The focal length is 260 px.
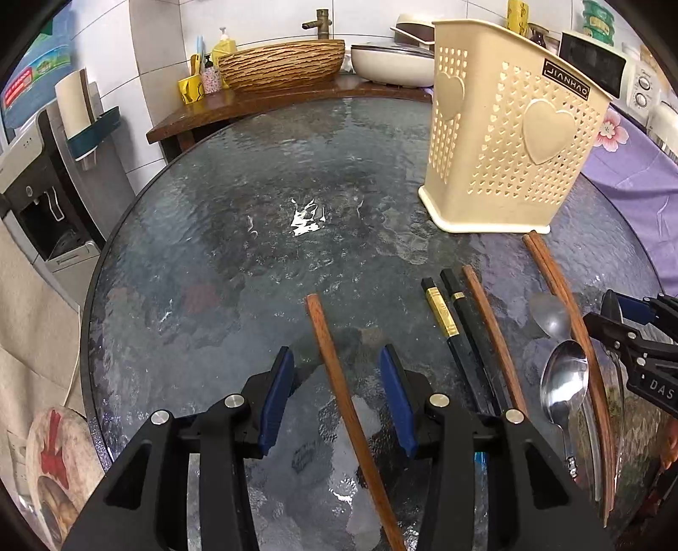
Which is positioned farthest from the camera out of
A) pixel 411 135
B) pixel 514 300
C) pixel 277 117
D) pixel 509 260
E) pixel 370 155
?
pixel 277 117

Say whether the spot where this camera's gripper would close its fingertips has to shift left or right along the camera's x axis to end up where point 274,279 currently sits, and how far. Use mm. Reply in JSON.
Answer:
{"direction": "left", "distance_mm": 41}

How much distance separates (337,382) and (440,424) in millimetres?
63

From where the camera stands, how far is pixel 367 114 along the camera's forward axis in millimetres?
381

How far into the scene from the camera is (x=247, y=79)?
0.50m

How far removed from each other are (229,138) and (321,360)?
375mm

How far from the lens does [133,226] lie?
21.2 centimetres

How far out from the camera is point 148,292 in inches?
6.30

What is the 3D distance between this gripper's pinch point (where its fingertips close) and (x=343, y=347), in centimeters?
0.6

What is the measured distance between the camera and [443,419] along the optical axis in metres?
0.07

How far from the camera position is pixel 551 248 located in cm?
18.0

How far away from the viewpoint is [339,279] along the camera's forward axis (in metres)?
0.16

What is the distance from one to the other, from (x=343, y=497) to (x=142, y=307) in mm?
180

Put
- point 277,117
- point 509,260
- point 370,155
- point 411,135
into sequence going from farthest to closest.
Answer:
point 277,117, point 411,135, point 370,155, point 509,260

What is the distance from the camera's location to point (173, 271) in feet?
0.56

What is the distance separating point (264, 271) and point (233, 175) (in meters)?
0.16

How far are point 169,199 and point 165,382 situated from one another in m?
0.21

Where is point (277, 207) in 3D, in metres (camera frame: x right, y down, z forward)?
(-0.052, -0.066, 0.211)

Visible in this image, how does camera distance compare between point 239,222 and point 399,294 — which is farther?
point 239,222

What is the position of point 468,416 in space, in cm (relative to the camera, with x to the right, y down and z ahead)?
(4.0, 3.9, 6.5)

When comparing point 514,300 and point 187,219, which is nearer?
point 514,300

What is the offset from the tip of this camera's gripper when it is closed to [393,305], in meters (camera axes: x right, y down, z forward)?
(0.032, -0.023, 0.020)

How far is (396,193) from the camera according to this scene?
0.722 feet

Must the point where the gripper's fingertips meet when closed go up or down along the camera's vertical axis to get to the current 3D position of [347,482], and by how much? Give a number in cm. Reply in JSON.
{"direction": "down", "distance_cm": 5.5}

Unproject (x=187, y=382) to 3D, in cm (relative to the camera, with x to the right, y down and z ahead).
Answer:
(-8.5, 5.5, 12.2)

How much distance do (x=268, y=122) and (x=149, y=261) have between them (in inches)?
12.60

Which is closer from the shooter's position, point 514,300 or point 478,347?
point 478,347
